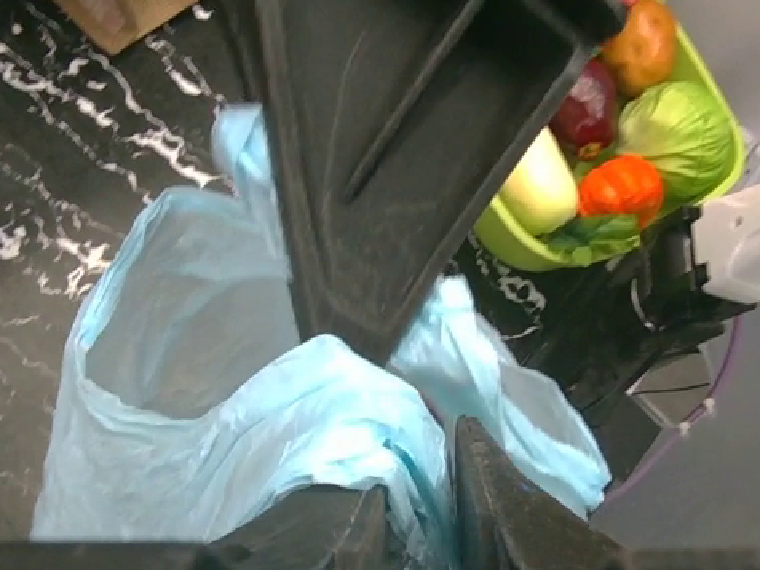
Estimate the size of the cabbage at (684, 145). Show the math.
Actual size ≈ 10.0 cm
Edges: (640, 95), (717, 183)
Size in the image = √((717 - 640)² + (183 - 95)²) = 117 px
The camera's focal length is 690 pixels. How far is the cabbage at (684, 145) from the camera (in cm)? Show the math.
Depth = focal length · actual size / size in the image = 690 · 10.0 / 117 = 59.0 cm
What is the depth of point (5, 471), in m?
0.420
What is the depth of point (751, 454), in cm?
61.8
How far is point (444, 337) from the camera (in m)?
0.140
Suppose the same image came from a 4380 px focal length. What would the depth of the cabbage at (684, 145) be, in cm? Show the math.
Depth = focal length · actual size / size in the image = 4380 · 10.0 / 117 = 374.4 cm
